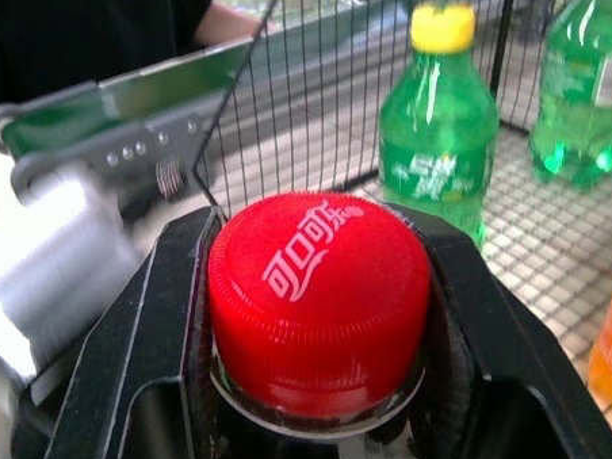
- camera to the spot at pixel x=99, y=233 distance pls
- ~4.5 inches
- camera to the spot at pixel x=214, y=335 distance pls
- ~2.9 inches
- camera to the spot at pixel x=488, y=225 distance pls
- ~14.7 inches
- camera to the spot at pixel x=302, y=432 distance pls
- ~2.8 inches
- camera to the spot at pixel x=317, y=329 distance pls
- ~2.5 inches
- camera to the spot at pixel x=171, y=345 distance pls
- ~2.4 inches
